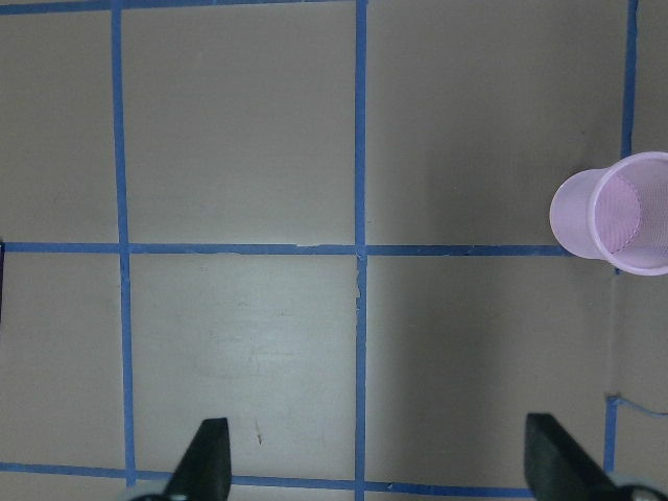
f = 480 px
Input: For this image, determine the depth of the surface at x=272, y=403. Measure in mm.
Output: 491
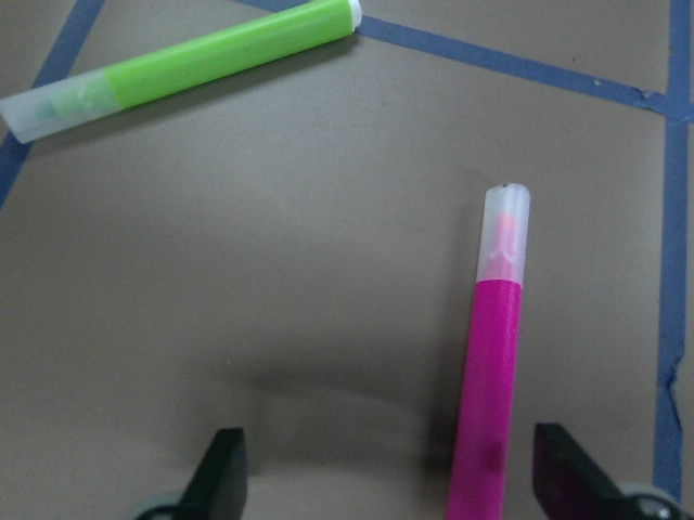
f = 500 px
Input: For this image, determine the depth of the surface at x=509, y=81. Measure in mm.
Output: 204
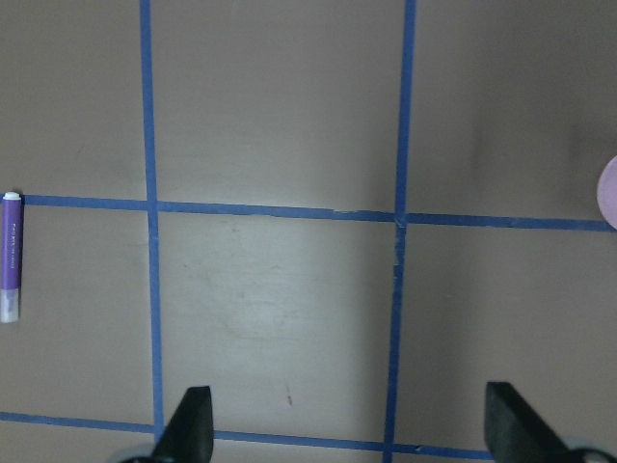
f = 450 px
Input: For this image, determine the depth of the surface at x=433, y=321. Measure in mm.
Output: 438
